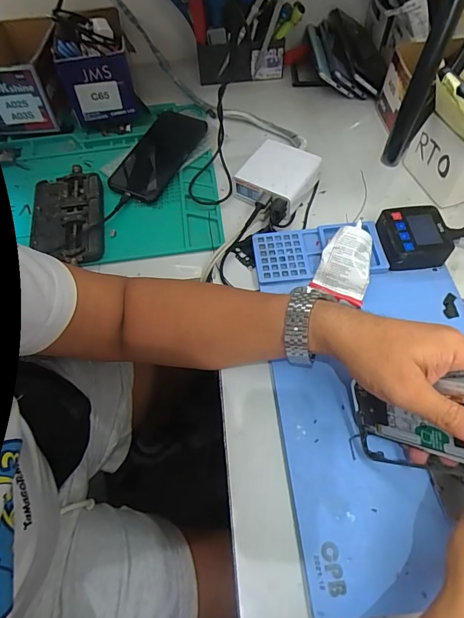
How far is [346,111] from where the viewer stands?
64.0 cm

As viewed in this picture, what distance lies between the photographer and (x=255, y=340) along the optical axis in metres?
0.357

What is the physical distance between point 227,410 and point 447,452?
0.639ft

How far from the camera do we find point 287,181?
0.483 m

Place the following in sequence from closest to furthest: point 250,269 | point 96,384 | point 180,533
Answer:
point 250,269
point 180,533
point 96,384

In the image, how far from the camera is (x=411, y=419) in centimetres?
32.8

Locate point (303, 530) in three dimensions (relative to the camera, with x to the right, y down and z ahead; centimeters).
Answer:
(6.1, 18.9, 33.4)

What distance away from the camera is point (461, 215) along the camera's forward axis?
0.509 m

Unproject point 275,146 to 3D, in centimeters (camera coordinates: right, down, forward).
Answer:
(5.9, -22.0, 53.0)

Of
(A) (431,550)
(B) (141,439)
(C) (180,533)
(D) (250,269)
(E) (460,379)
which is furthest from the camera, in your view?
(B) (141,439)

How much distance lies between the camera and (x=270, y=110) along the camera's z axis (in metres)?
0.646

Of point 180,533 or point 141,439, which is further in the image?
point 141,439

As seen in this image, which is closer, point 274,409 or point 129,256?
point 274,409

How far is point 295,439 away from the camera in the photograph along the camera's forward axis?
37.1 centimetres

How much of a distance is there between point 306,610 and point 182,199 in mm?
462

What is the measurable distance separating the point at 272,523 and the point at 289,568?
0.116 ft

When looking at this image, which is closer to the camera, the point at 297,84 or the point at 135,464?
the point at 297,84

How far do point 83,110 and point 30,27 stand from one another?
0.674 feet

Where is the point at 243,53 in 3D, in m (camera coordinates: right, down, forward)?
(0.018, -0.410, 0.628)

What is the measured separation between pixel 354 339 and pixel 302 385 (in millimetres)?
104

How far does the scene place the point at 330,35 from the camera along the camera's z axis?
650mm

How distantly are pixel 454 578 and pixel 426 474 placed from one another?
4.93 inches

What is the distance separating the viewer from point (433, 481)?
0.345m
